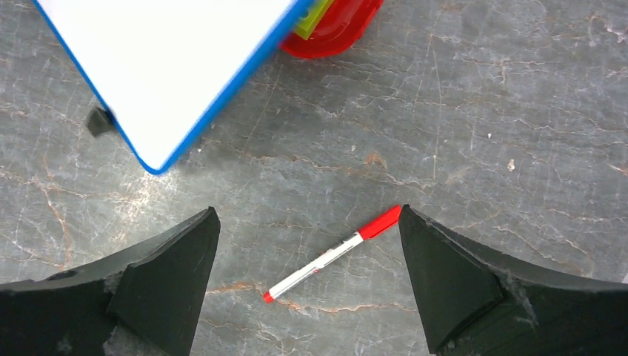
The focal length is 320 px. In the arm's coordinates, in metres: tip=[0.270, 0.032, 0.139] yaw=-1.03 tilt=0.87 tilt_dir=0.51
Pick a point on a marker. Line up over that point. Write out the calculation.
Marker: pixel (369, 231)
Where the gripper would land: (304, 195)
Offset right in the picture: about 0.056 m
Offset up in the picture: about -0.030 m
Picture right, in the arm's axes = (cos(yaw), sin(yaw)) = (cos(-1.03), sin(-1.03)) = (0.515, -0.857)
Picture up, in the arm's axes = (-sin(yaw), cos(yaw)) = (0.857, 0.515)
Move = offset right * picture right + offset up * picture up = 0.056 * (0.515, -0.857) + (-0.030) * (0.857, 0.515) = (0.003, -0.063) m
Goal = tip + move = (0.270, 0.032) + (0.003, -0.063) = (0.273, -0.031) m
Distance to move = sqrt(0.003^2 + (-0.063)^2) = 0.063 m
Lined up already (within 0.02 m)? 0.063 >= 0.02, so no
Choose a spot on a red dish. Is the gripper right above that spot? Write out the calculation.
Red dish: pixel (338, 18)
Where the gripper would land: (304, 195)
Offset right in the picture: about 0.027 m
Offset up in the picture: about 0.141 m
Picture right, in the arm's axes = (cos(yaw), sin(yaw)) = (cos(-1.03), sin(-1.03)) = (0.515, -0.857)
Picture up, in the arm's axes = (-sin(yaw), cos(yaw)) = (0.857, 0.515)
Move = offset right * picture right + offset up * picture up = 0.027 * (0.515, -0.857) + 0.141 * (0.857, 0.515) = (0.135, 0.049) m
Goal = tip + move = (0.270, 0.032) + (0.135, 0.049) = (0.405, 0.081) m
Distance to move = sqrt(0.135^2 + 0.049^2) = 0.144 m
Lined up (within 0.02 m)? 0.144 >= 0.02, so no
